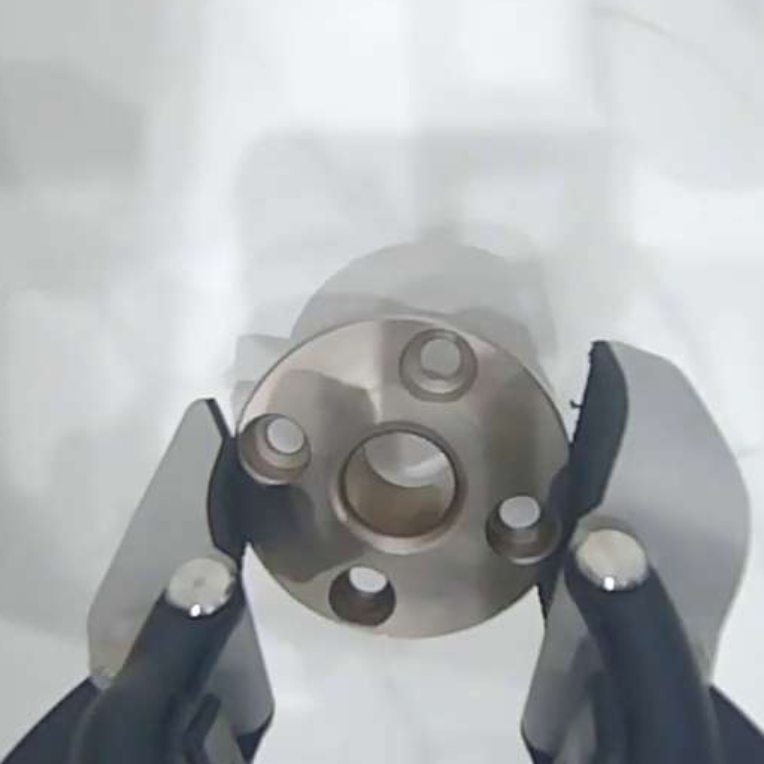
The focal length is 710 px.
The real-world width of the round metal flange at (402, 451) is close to 1.9 in.
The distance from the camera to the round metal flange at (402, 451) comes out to 4.4 in.
